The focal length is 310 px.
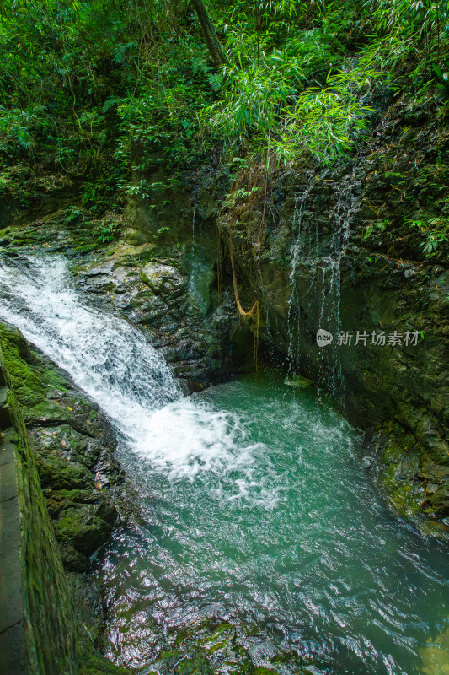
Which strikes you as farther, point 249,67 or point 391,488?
point 249,67

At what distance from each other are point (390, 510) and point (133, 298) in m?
5.61

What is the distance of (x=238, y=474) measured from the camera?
4.15 m

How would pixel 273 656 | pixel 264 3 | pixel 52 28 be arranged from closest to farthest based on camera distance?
pixel 273 656 → pixel 264 3 → pixel 52 28

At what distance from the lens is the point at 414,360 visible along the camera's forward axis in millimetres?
3773

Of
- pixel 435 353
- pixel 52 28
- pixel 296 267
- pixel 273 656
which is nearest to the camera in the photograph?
pixel 273 656

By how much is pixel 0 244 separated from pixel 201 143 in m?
5.10

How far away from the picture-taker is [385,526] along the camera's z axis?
3.42m

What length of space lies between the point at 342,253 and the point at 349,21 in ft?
16.2

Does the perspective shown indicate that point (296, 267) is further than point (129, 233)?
No

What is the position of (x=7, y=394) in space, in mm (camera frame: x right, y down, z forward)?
(-1427, 373, 2010)

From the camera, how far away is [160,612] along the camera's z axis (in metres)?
2.64

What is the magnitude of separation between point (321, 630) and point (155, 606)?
55.9 inches

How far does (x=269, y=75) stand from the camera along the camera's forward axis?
5199mm

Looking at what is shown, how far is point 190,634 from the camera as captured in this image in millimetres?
2480

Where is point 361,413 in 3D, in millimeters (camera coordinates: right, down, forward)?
(2150, 1180, 4793)

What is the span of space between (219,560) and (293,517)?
990 mm

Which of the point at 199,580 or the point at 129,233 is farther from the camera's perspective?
the point at 129,233

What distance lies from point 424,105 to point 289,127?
1.80 metres

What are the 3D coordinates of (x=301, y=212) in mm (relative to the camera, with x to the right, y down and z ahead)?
(1197, -1954, 4781)

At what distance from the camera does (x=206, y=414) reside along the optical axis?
5.49 meters

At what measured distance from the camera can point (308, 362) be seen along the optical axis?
5848 mm

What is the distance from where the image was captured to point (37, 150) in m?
8.34
